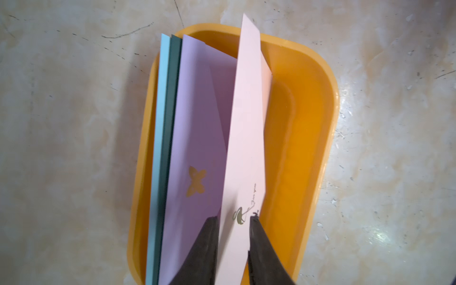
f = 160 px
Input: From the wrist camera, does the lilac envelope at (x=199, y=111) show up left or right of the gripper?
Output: left
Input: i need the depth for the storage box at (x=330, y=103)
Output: 14.2 cm
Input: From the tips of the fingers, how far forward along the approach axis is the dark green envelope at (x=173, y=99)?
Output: 6.5 cm
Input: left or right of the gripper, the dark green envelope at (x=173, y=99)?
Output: left
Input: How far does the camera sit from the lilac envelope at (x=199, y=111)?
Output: 13.5 cm
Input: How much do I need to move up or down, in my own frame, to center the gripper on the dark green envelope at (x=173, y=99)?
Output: up: 5.5 cm
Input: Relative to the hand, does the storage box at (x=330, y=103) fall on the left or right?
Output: right
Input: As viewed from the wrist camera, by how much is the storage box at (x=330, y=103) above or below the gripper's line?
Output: up: 4.8 cm
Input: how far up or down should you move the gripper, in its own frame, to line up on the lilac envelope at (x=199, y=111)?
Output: up: 4.5 cm
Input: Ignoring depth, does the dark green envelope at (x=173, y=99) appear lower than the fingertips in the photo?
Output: no
